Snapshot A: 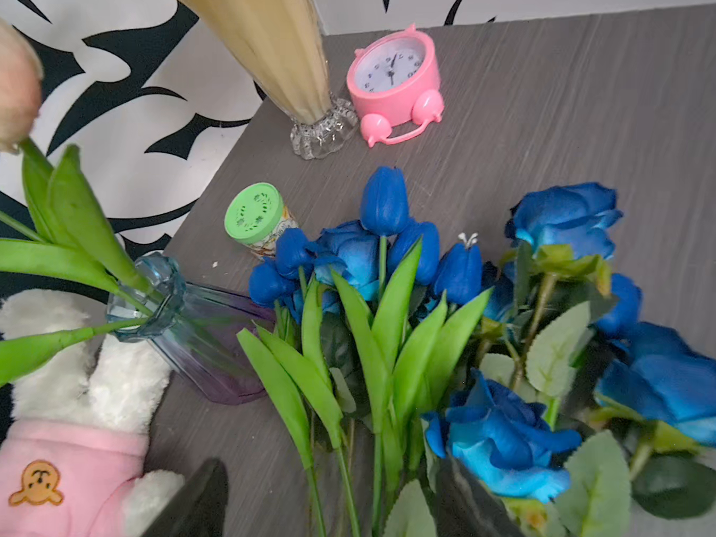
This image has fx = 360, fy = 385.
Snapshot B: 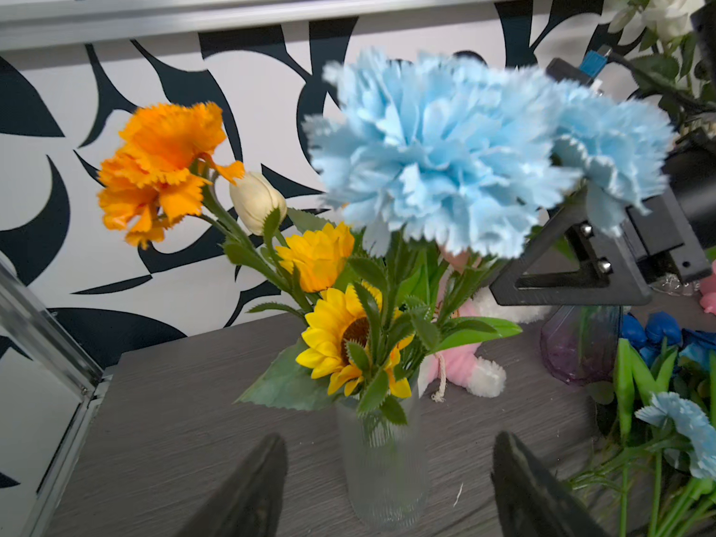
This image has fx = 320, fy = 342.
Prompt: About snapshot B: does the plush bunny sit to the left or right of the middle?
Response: right

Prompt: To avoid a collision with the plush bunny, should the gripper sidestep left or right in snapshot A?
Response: right

